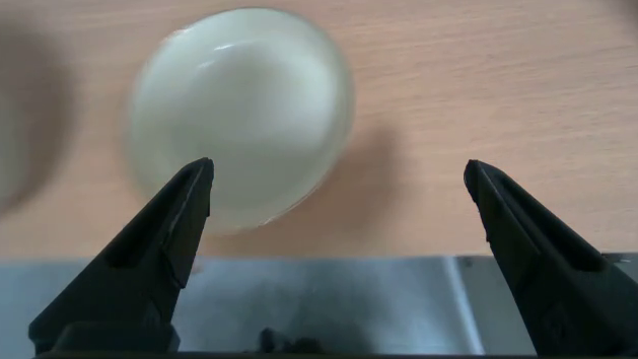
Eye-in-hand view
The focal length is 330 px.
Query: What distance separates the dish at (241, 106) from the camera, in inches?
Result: It's roughly 10 inches from the lens.
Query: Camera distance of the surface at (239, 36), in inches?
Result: The surface at (239, 36) sits about 10 inches away.
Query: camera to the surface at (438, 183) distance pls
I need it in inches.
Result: Roughly 8 inches from the viewpoint.
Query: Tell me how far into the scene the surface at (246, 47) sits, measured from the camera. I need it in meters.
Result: The depth is 0.26 meters.
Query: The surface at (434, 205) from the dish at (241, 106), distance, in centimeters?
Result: Just about 15 centimeters.
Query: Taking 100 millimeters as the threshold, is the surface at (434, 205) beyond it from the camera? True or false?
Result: true
